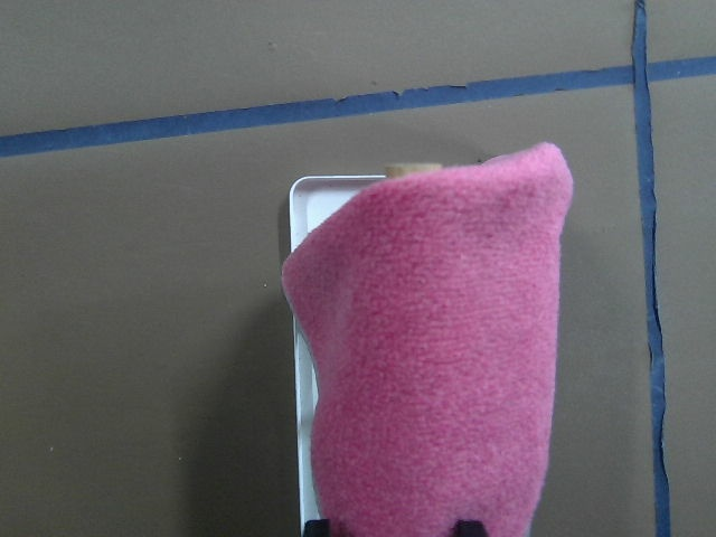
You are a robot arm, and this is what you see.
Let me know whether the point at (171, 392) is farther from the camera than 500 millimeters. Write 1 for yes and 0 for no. 0
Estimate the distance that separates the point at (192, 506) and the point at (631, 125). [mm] About 317 millimeters, straight-line.
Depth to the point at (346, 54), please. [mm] That's 263 millimeters.
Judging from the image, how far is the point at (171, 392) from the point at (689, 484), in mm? About 312 millimeters apart.
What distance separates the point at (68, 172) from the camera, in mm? Depth: 255 millimeters.
